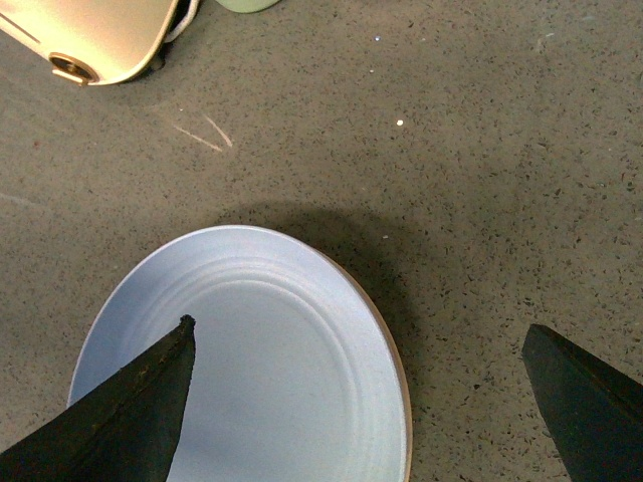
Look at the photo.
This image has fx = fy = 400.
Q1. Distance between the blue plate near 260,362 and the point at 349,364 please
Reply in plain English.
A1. Roughly 2.3 inches in a straight line.

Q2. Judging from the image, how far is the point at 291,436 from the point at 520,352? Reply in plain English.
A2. Just about 5.2 inches.

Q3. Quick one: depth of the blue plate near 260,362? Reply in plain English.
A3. Approximately 9.6 inches.

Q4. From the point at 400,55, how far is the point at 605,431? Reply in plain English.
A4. Looks like 10.5 inches.

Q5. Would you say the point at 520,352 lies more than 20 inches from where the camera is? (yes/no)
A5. no

